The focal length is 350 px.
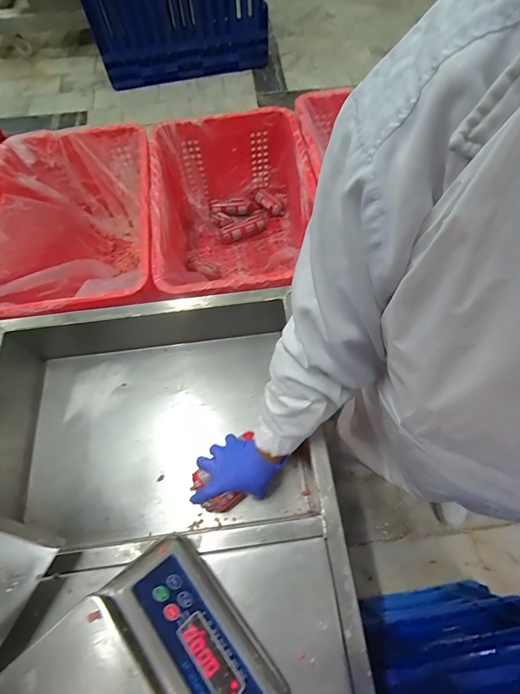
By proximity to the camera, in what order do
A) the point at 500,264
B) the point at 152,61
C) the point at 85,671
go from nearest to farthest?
the point at 500,264
the point at 85,671
the point at 152,61

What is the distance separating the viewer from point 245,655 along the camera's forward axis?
0.392 metres

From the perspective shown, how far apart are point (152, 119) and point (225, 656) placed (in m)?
2.647

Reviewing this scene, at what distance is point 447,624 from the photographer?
0.757 m

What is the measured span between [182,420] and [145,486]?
0.130m

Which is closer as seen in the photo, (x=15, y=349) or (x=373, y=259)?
(x=373, y=259)

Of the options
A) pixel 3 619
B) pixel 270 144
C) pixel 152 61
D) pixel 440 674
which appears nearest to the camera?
pixel 3 619

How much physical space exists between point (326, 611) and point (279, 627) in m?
0.062

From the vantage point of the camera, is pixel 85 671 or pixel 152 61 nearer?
pixel 85 671

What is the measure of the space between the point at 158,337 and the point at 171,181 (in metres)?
0.423

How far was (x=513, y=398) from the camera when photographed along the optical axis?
20.9 cm

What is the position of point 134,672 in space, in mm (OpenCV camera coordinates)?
(-117, 304, 328)

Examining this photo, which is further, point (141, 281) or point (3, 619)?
point (141, 281)

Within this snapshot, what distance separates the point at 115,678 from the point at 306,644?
8.92 inches

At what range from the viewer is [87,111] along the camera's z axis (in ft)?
6.651

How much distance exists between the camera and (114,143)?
84.8 centimetres

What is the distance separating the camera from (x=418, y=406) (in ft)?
0.933

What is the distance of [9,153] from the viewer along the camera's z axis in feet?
2.663

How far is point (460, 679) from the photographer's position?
0.539 m

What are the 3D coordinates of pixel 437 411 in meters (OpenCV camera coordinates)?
(0.135, 0.049, 0.267)

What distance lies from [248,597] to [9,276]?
2.349 ft

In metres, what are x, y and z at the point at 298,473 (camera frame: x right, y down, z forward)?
(0.069, 0.227, 0.631)

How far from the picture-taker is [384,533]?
3.593 ft
